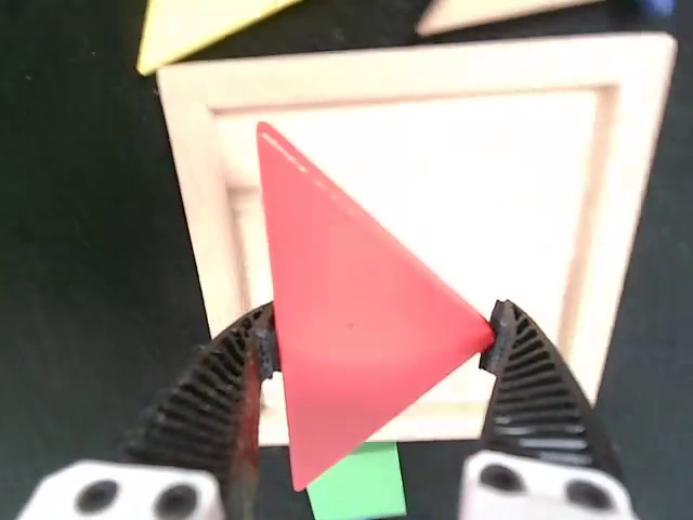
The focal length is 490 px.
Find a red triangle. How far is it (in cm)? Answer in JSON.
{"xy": [347, 314], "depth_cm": 10.8}
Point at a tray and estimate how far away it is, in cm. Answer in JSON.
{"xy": [190, 195], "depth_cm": 13.9}
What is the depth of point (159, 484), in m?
0.074
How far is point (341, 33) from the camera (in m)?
0.130
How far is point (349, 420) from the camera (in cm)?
12.3
